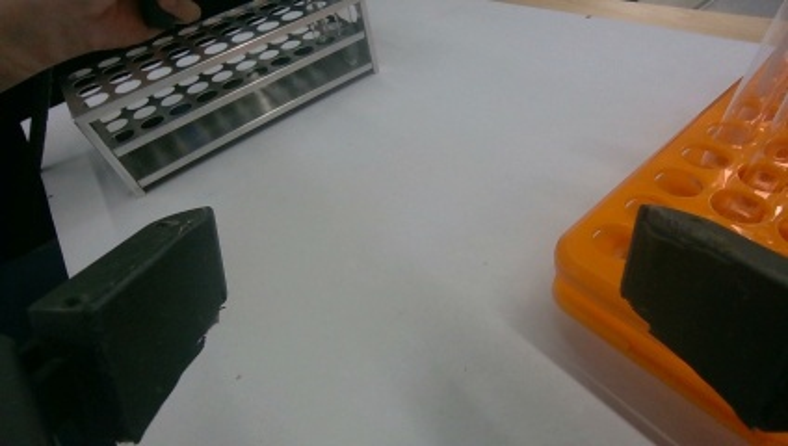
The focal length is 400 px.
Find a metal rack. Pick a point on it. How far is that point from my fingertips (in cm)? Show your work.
Where the fingertips would meet: at (425, 254), depth ≈ 11.2 cm
Metal rack: at (168, 99), depth ≈ 32.9 cm
Forward = object depth − fingertip depth = 32.9 − 11.2 = 21.7 cm
Right of the fingertips ≈ -19.3 cm
Down from the fingertips ≈ -11.1 cm
Distance = √(forward² + right² + down²) = √(21.7² + (-19.3)² + (-11.1)²) = 31.1 cm
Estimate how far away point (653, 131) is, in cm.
26.8
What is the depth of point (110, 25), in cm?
30.4
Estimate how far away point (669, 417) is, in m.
0.152
